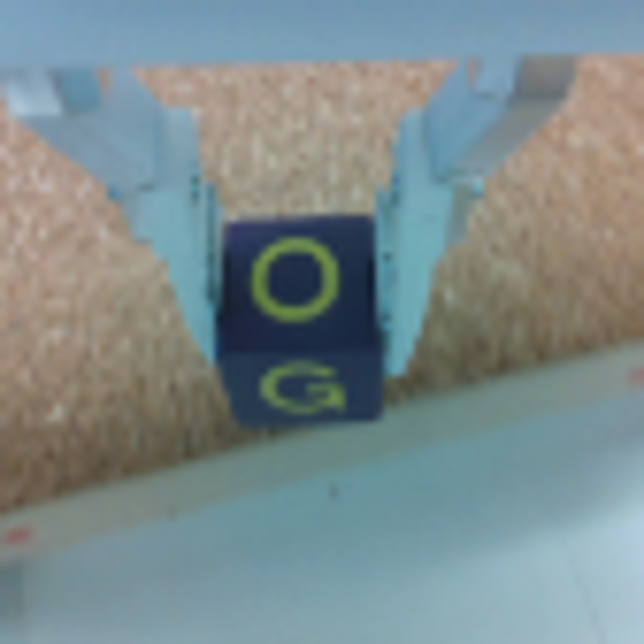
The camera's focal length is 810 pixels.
**Looking at this photo, is the surface at (532,379) farther from the camera than the surface at (341,310)? True or false?**
True

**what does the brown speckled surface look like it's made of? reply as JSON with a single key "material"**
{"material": "carpet or cork-like material"}

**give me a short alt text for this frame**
Gripper around a dark lettered cube

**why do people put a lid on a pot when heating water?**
The lid traps heat, so the water boils sooner and uses less energy.

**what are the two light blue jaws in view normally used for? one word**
Gripping

